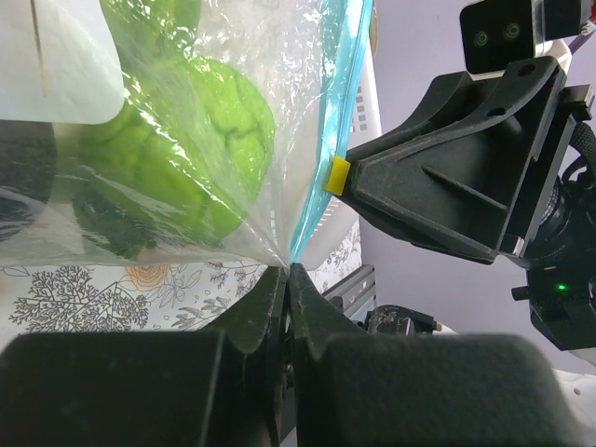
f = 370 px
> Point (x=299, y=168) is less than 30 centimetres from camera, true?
yes
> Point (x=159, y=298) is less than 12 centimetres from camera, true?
no
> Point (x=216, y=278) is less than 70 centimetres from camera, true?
yes
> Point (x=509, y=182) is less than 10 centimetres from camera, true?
no
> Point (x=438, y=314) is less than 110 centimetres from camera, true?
yes
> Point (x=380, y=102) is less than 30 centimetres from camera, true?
no
